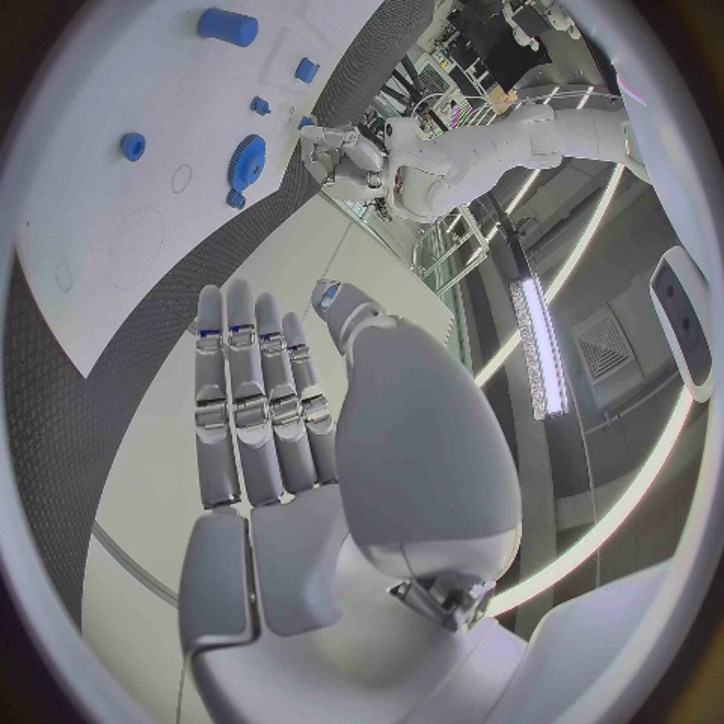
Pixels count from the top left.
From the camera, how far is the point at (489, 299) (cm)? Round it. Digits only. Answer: 252
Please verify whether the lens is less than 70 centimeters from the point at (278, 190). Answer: yes
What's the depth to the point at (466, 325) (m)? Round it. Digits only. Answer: 2.60
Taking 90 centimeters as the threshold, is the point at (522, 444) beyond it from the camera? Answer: yes
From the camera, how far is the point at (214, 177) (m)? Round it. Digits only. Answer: 0.16
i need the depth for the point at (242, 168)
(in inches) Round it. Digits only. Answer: 7
